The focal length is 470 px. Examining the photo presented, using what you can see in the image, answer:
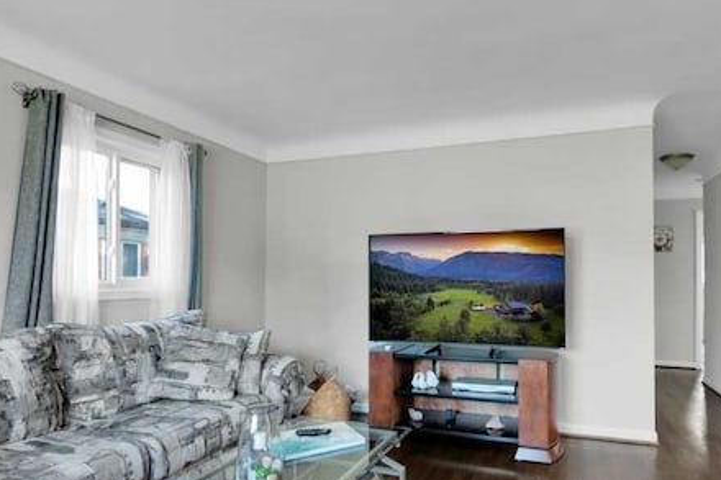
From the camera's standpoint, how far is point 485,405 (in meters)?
3.46

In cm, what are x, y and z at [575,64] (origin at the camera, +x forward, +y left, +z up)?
(275, -128, 103)

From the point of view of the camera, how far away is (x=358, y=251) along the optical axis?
4.24 m

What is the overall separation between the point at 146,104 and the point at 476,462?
3.28m

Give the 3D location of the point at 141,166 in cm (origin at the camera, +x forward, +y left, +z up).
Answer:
(358, 151, 50)

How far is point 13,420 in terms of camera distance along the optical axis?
7.27 ft

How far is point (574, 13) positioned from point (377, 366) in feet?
8.36

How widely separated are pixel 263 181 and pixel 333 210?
789 millimetres

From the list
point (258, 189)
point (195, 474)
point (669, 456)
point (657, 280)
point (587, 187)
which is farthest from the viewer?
point (657, 280)

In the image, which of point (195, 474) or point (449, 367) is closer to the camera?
point (195, 474)

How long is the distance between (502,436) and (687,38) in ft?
8.64

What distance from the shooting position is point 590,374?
3292mm

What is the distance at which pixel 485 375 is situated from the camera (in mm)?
3488

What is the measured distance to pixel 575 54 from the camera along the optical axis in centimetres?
264

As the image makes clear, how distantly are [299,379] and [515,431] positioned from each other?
1.55 m

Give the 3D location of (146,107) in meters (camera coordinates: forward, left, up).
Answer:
(3.51, 1.43, 0.89)

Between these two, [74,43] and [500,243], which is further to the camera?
[500,243]

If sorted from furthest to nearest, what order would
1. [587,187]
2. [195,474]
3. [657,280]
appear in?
1. [657,280]
2. [587,187]
3. [195,474]

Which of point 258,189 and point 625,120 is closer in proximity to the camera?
point 625,120

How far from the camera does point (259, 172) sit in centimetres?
463

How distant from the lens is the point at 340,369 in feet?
13.9

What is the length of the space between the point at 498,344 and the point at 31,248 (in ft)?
9.52

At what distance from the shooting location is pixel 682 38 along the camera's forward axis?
2.40 m
